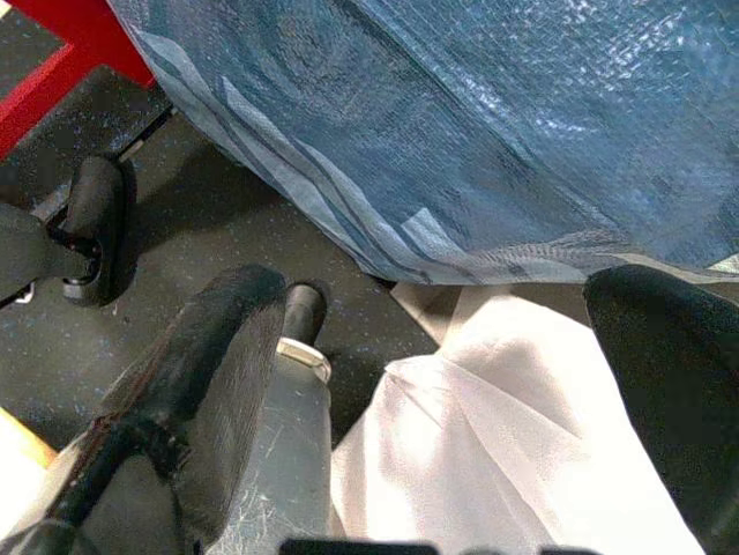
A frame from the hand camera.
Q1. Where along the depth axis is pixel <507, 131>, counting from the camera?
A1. 148 mm

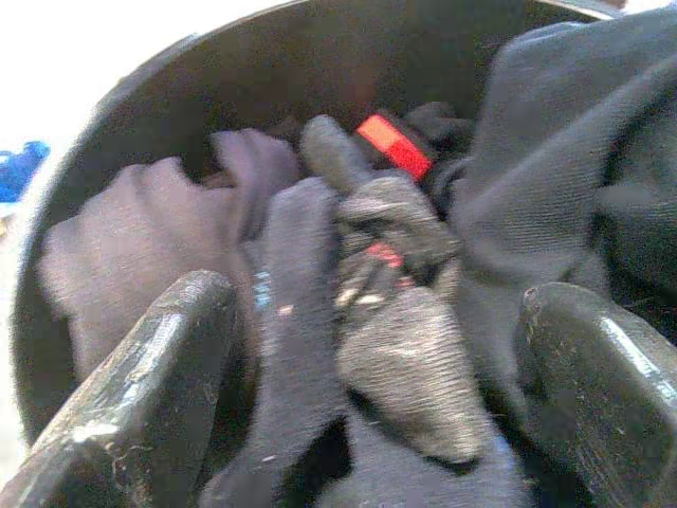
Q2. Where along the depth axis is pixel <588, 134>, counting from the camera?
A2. 108 mm

